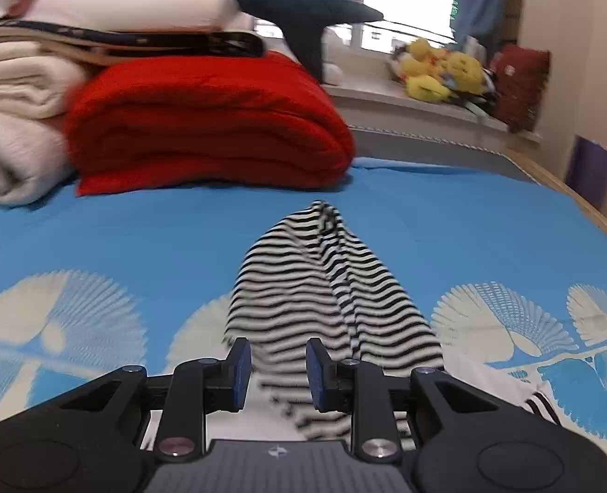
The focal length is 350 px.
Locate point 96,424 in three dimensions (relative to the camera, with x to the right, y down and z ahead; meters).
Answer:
(-0.044, 0.038, 0.056)

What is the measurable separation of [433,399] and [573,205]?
1162mm

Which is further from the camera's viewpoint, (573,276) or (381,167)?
(381,167)

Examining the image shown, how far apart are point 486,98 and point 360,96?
2.020ft

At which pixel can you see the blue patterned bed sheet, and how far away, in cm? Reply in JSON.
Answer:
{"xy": [129, 232], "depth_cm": 51.2}

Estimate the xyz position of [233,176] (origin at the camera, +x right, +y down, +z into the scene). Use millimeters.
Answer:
(-136, -138, 655)

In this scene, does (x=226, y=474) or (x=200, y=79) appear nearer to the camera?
(x=226, y=474)

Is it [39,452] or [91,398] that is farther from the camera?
[91,398]

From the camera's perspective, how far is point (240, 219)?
1.903ft

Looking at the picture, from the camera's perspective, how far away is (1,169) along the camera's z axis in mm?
497

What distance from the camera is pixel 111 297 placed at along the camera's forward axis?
0.391 metres

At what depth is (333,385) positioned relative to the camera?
3.75 inches

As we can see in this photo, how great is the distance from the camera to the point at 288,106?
1.892 feet

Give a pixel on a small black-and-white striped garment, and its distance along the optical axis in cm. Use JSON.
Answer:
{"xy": [314, 288], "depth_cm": 41.3}

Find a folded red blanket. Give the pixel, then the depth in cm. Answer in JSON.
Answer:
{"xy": [207, 126], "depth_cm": 56.8}

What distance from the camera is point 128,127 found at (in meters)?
0.539

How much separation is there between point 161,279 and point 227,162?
0.963 ft

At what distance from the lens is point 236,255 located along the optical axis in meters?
0.496

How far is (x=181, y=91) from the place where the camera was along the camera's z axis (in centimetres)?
51.9

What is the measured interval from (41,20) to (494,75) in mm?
1613
